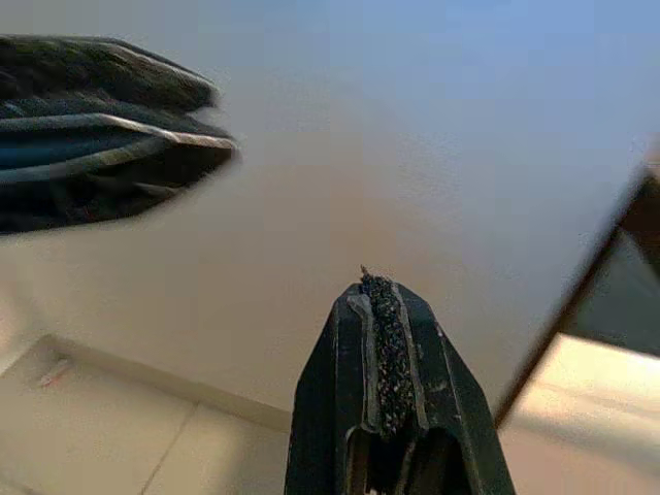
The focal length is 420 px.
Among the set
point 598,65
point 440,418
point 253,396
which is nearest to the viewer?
point 440,418

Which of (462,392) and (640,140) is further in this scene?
(640,140)

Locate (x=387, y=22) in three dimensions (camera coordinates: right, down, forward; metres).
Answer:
(0.049, -0.191, 0.358)

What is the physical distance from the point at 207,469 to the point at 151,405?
18.6 centimetres

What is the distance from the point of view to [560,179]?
15.57 inches

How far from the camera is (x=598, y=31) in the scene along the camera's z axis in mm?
321

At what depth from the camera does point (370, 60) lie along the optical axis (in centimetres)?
38.0

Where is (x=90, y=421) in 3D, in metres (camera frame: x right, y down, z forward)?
(-0.489, 0.361, 0.851)

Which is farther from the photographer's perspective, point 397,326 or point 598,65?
point 598,65

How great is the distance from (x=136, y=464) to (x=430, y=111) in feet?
2.717

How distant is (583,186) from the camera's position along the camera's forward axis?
39.3 centimetres

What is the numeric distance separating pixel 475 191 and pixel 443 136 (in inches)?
2.65

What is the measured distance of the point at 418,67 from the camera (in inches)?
14.68

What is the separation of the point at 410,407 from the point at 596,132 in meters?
0.388

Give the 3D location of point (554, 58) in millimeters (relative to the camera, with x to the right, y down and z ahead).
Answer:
(183, -152, 339)

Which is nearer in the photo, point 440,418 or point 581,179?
point 440,418

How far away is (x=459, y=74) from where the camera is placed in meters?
0.367

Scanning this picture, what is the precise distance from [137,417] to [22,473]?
0.208 m

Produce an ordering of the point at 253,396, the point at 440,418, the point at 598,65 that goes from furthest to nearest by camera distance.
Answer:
the point at 253,396
the point at 598,65
the point at 440,418

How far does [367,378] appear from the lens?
7.2 cm

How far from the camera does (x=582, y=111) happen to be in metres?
0.356

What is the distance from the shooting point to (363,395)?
0.070 meters

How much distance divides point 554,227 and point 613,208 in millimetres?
53
